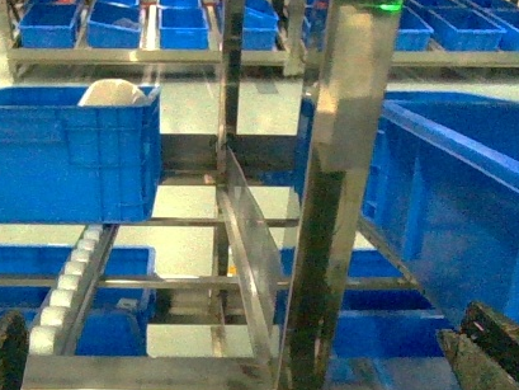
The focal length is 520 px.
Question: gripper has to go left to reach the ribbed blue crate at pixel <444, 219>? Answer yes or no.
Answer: no

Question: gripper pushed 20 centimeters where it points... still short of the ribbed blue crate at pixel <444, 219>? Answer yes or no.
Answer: yes

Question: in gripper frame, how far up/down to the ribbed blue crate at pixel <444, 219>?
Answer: down by 18.4 centimeters

